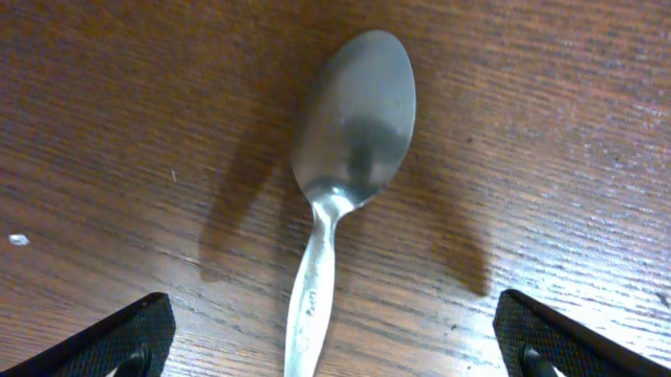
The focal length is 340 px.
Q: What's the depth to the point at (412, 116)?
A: Around 9 cm.
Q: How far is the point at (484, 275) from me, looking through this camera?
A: Approximately 10 cm.
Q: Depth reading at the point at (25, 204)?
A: The camera is 10 cm from the point at (25, 204).
